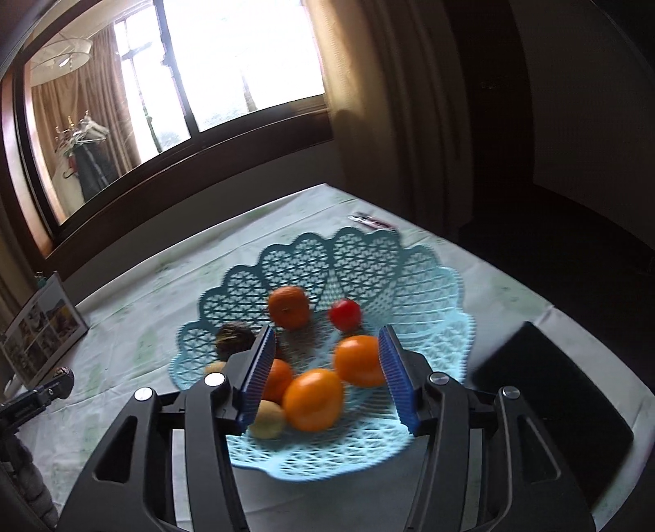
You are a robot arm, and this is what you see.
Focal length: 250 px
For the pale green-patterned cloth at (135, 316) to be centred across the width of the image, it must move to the right.
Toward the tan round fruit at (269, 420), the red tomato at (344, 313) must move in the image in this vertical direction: down.
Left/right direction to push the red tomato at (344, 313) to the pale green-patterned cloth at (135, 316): left.
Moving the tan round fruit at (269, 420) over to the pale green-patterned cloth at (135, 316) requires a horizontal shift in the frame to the left.
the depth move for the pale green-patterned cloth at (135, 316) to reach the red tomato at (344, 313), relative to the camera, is closer
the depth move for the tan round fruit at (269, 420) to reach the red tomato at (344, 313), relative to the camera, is farther
